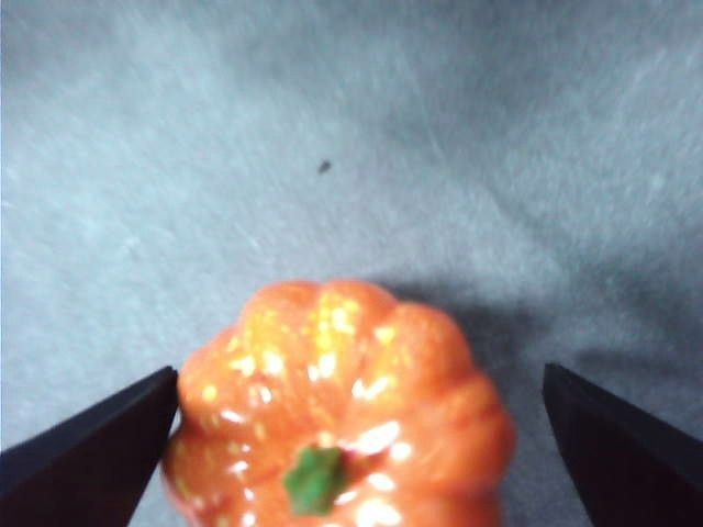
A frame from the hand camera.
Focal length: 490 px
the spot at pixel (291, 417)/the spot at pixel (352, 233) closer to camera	the spot at pixel (291, 417)
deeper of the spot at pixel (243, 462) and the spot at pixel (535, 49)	the spot at pixel (535, 49)
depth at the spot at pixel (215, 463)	10.0 cm
